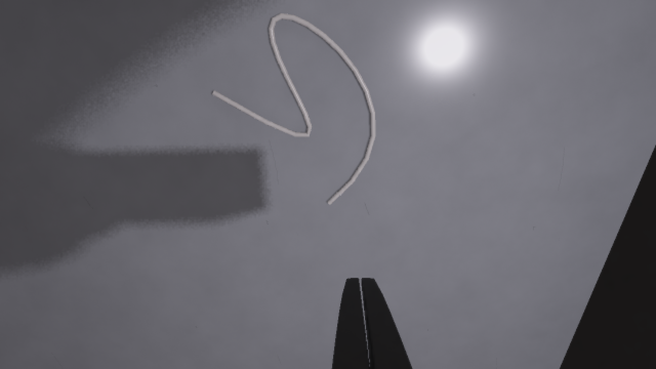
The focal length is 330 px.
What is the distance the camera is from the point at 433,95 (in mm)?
303

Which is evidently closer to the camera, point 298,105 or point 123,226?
point 298,105

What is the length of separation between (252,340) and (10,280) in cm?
28.1

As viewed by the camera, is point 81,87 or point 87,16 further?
point 81,87

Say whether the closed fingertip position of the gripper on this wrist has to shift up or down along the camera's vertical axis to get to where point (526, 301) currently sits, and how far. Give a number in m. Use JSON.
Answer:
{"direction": "down", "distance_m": 0.100}

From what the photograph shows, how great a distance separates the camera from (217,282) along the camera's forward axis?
1.255ft

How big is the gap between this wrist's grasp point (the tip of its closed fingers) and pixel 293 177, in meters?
0.20

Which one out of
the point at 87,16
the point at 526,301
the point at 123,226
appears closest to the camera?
the point at 87,16

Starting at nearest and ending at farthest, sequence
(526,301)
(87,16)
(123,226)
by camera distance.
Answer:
(87,16) → (123,226) → (526,301)

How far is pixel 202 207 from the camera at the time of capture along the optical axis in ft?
1.13

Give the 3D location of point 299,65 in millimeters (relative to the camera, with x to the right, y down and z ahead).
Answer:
(-25, -104, 291)

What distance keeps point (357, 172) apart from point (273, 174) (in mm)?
83

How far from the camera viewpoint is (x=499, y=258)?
0.37 meters

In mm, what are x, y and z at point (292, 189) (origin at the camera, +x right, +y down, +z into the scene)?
(-36, 5, 338)

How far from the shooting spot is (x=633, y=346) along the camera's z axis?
52.3cm

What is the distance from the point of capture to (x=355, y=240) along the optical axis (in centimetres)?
36.3

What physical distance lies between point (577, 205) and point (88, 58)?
1.599ft

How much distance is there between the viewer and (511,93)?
0.995 ft

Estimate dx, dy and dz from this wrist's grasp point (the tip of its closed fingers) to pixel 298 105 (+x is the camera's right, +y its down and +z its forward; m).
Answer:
(-0.040, -0.112, 0.162)

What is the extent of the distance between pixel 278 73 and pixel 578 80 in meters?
0.27

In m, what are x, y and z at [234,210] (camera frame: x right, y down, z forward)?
(-0.097, 0.027, 0.347)

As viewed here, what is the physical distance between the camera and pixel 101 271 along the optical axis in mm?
375

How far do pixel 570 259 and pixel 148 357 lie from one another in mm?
523

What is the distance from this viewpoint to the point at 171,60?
28.9 cm

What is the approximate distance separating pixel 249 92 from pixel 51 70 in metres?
0.17
